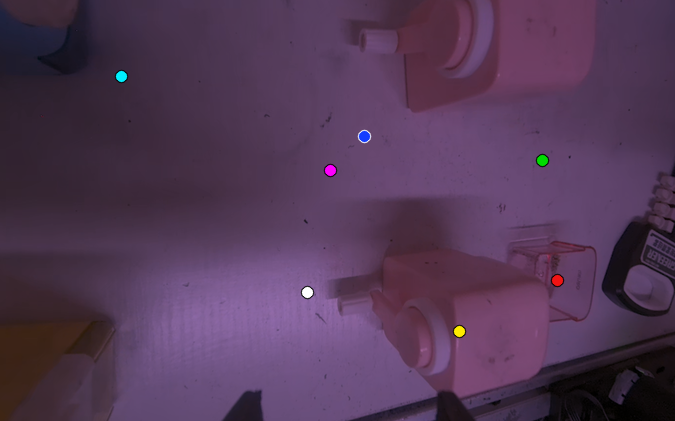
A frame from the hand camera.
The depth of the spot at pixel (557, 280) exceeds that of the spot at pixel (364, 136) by 54 mm.
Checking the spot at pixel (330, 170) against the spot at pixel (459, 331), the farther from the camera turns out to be the spot at pixel (330, 170).
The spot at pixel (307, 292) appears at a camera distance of 201 mm.
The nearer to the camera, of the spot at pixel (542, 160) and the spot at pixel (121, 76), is the spot at pixel (121, 76).
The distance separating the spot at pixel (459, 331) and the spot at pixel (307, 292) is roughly 93 mm.
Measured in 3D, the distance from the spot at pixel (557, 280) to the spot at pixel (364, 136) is 195 mm.
